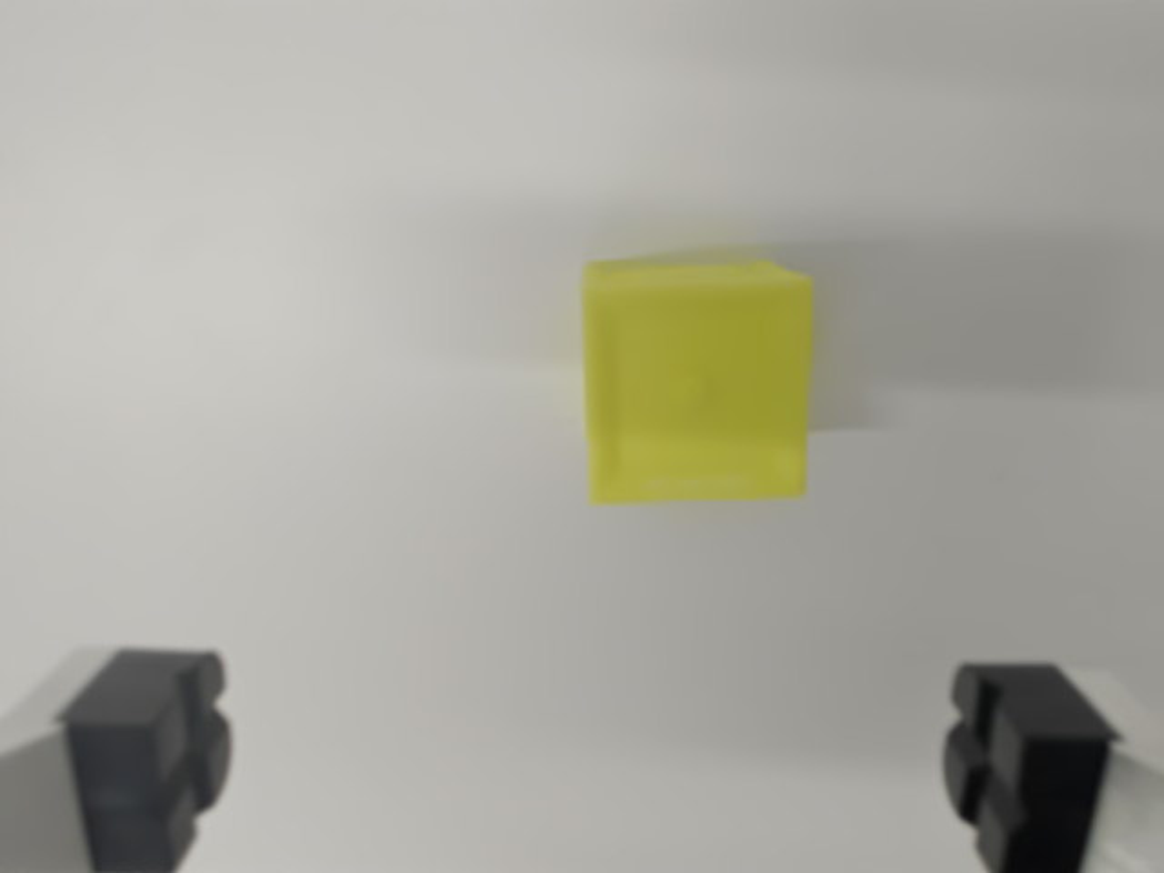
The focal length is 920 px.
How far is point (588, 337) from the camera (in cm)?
21.9
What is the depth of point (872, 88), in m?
0.25
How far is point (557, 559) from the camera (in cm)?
29.0
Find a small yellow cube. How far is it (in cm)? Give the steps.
Position in the image: (697, 346)
Edges: (586, 382), (808, 382)
Span in the image = 808 - 586 = 222 px
Physical span ~ 5.4 cm
Depth = focal length * physical span / span in the image = 920 * 5.4 / 222 = 22.4 cm
